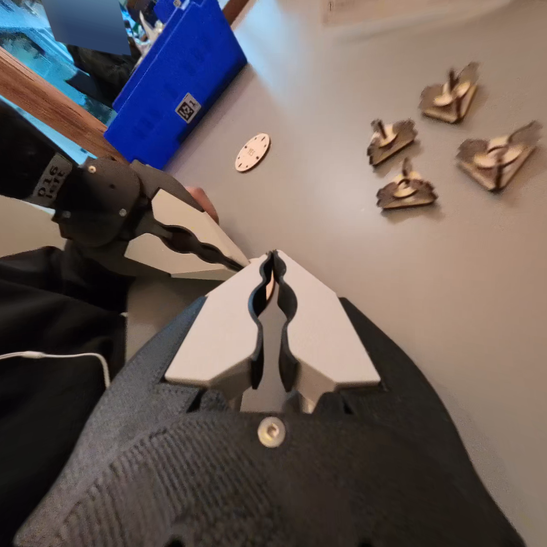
(1) Which is farther out, the spot at 91,96 or the spot at 62,200?
Solution: The spot at 91,96.
(2) So how far away from us is the spot at 265,226 in this picture?
Solution: 21.7 centimetres.
(3) I need to know: is the spot at 130,98 nearer the camera than the spot at 535,133 is? (yes/no)
Solution: No.
(4) The spot at 19,43 and the spot at 456,118: which is further from the camera?
Solution: The spot at 19,43.
(5) How far off is the spot at 535,133 from the spot at 130,98?
Solution: 49.5 centimetres.
